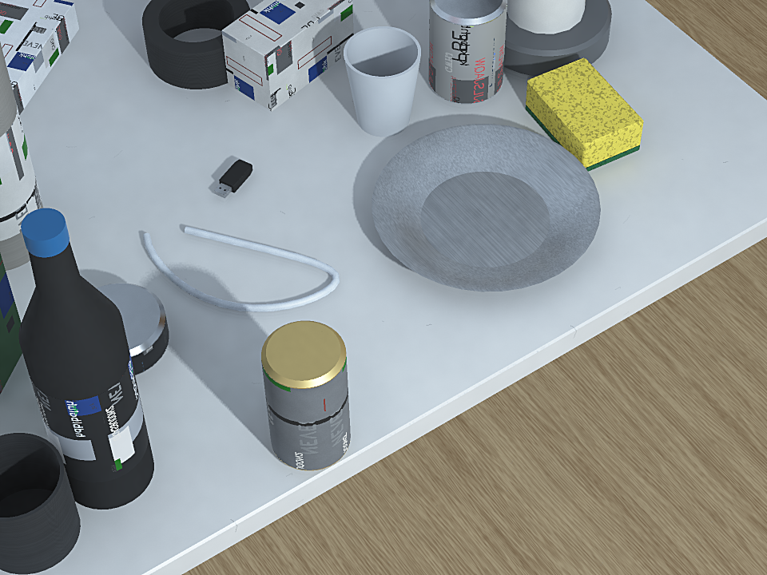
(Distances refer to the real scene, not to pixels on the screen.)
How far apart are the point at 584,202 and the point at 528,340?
15.9cm

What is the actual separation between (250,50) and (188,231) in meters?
0.19

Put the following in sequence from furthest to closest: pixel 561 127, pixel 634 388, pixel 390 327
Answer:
1. pixel 634 388
2. pixel 561 127
3. pixel 390 327

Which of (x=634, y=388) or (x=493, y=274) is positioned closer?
(x=493, y=274)

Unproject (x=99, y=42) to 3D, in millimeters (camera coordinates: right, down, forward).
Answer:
(-292, -252, 1656)

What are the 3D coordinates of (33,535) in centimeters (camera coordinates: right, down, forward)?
(-26.5, 18.8, 122.1)

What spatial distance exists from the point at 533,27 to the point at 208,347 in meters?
0.48

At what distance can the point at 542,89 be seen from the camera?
1.54m

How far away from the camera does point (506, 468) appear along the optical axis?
243.1 centimetres

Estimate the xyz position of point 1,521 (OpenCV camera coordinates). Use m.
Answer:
(-0.285, 0.175, 1.198)

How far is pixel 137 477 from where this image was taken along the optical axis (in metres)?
1.28

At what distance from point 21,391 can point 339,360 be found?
0.31 meters

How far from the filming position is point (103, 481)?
1.26 m

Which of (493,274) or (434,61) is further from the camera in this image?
(434,61)

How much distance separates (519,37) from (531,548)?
0.98 meters

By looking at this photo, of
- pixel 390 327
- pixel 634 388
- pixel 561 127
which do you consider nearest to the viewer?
pixel 390 327

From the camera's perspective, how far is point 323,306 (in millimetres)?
1427

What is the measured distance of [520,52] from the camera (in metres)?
1.59

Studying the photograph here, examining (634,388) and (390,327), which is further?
(634,388)

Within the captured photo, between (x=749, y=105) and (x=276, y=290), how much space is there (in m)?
0.51

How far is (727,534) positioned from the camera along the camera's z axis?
7.716 feet

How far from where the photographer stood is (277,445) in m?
1.30

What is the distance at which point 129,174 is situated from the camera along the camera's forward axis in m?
1.53
